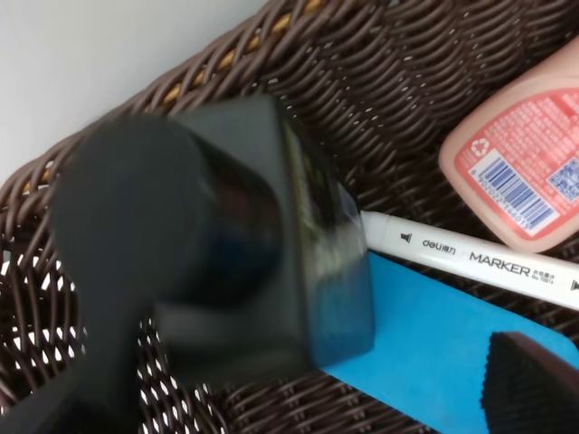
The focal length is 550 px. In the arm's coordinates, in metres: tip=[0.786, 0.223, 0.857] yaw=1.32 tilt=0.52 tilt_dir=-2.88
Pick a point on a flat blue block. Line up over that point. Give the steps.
Flat blue block: at (434, 347)
Going straight down, the gripper lands at: (309, 354)
Offset right in the image ≈ 0.025 m
Offset up in the image ≈ -0.014 m
Image right, in the arm's axes = (cos(yaw), sin(yaw)) = (cos(1.32), sin(1.32)) = (0.248, 0.969)
Image up, in the arm's axes = (-sin(yaw), cos(yaw)) = (-0.969, 0.248)
Move = offset right · image right + offset up · image up = 0.025 · (0.248, 0.969) + (-0.014) · (-0.969, 0.248) = (0.020, 0.021) m
Target = tip + move = (0.786, 0.223) + (0.020, 0.021) = (0.806, 0.244) m
Distance to move = √(0.020² + 0.021²) = 0.029 m
Already lined up (within 0.02 m)? 0.029 ≥ 0.02, so no
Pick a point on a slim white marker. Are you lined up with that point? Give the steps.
Slim white marker: at (470, 260)
Going straight down, the gripper lands at: (309, 354)
Offset right in the image ≈ 0.039 m
Offset up in the image ≈ 0.018 m
Image right, in the arm's axes = (cos(yaw), sin(yaw)) = (cos(1.32), sin(1.32)) = (0.248, 0.969)
Image up, in the arm's axes = (-sin(yaw), cos(yaw)) = (-0.969, 0.248)
Move = offset right · image right + offset up · image up = 0.039 · (0.248, 0.969) + 0.018 · (-0.969, 0.248) = (-0.008, 0.042) m
Target = tip + move = (0.786, 0.223) + (-0.008, 0.042) = (0.778, 0.265) m
Distance to move = √((-0.008)² + 0.042²) = 0.043 m
Lined up (within 0.02 m)? 0.043 ≥ 0.02, so no
